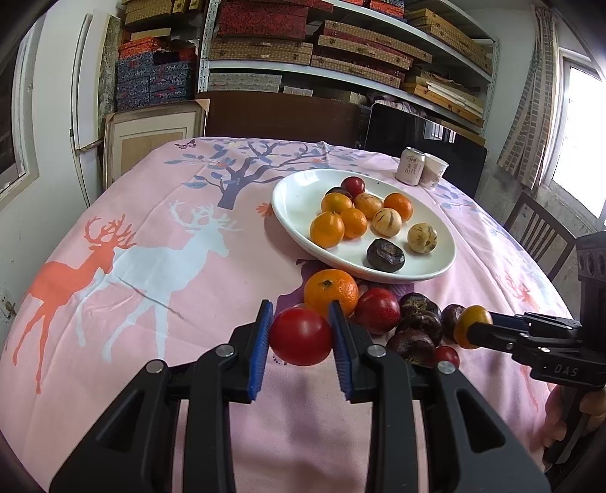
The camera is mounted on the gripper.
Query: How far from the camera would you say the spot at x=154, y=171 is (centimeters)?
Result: 36.6
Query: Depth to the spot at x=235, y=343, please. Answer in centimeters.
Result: 8.7
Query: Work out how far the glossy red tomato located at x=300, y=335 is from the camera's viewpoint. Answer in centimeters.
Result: 10.1
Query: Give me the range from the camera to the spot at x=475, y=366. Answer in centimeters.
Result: 15.7
